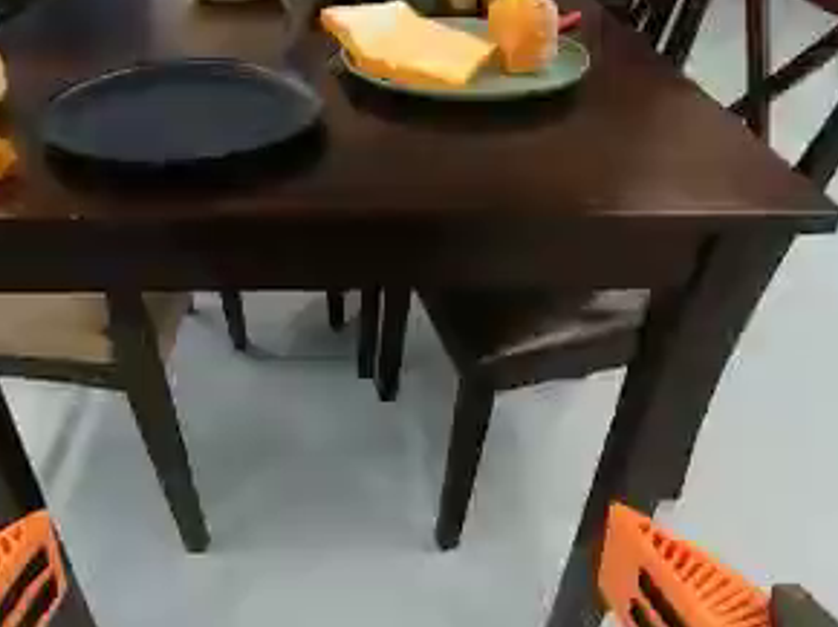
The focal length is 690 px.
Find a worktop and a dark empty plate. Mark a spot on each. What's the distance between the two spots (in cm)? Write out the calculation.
Worktop: pixel (388, 183), depth ≈ 53.8 cm
Dark empty plate: pixel (180, 117), depth ≈ 62.4 cm
Difference in the image plane ≈ 20.0 cm
Depth difference = 62.4 − 53.8 = 8.6 cm
Distance = √(difference in the image plane² + depth difference²) = √(20.0² + 8.6²) = 21.8 cm
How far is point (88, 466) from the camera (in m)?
1.294
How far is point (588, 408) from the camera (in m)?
1.395
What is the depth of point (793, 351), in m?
1.521
